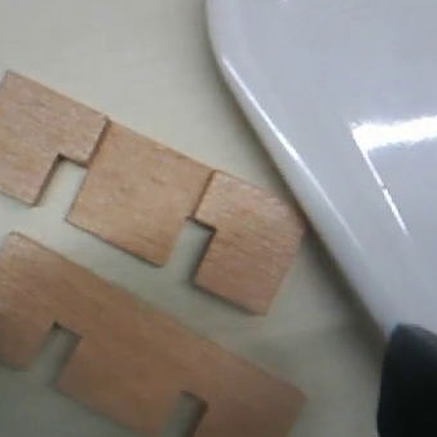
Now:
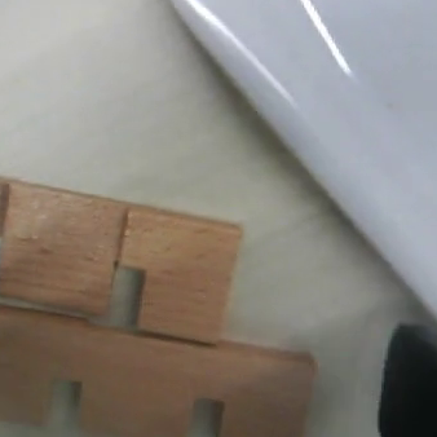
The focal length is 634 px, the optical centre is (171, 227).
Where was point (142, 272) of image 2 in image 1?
[212, 230]
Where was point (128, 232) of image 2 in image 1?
[209, 191]
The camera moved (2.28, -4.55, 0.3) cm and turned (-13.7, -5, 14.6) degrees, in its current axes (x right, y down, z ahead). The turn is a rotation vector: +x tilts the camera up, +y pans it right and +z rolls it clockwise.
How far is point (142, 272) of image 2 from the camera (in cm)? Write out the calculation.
Match in image 1: (212, 230)
Lens distortion: small
With the camera's turn undone = (212, 230) rotated by (13.7, 5, -14.6) degrees = (249, 58)
Disparity in y = 58 - 272 = -214 px
Pixels from centre = 58 - 227 = -169 px
Depth = (focal length * move down - pixels from centre * move ahead) / disparity = (634 * (-4.55) - (-169) * 0.3) / (-214) = (-2884.7 - (-50.7)) / (-214) = -2834 / (-214) = 13.2 cm
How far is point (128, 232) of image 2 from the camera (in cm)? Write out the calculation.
Match in image 1: (209, 191)
Lens distortion: small
With the camera's turn undone = (209, 191) rotated by (13.7, 5, -14.6) degrees = (237, 18)
Disparity in y = 18 - 232 = -214 px
Pixels from centre = 18 - 227 = -209 px
Depth = (focal length * move down - pixels from centre * move ahead) / disparity = (634 * (-4.55) - (-209) * 0.3) / (-214) = (-2884.7 - (-62.7)) / (-214) = -2822 / (-214) = 13.2 cm
